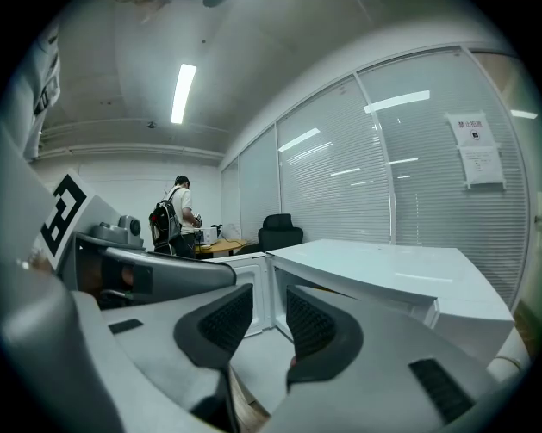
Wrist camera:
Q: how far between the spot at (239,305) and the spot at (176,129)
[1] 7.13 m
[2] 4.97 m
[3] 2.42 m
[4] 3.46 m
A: [4] 3.46 m
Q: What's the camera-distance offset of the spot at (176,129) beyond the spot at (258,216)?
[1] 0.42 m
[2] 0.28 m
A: [2] 0.28 m
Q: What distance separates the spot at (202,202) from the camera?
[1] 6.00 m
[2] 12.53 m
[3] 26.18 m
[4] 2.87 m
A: [4] 2.87 m
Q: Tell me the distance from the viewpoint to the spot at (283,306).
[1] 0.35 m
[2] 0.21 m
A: [1] 0.35 m
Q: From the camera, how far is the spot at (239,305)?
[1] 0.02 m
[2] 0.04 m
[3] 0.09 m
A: [3] 0.09 m
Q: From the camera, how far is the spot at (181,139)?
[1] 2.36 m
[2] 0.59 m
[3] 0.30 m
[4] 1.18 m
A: [1] 2.36 m
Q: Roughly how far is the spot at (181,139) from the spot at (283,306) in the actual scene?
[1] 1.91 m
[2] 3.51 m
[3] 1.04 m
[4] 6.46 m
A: [2] 3.51 m
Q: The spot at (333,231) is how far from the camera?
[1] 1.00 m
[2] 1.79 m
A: [1] 1.00 m
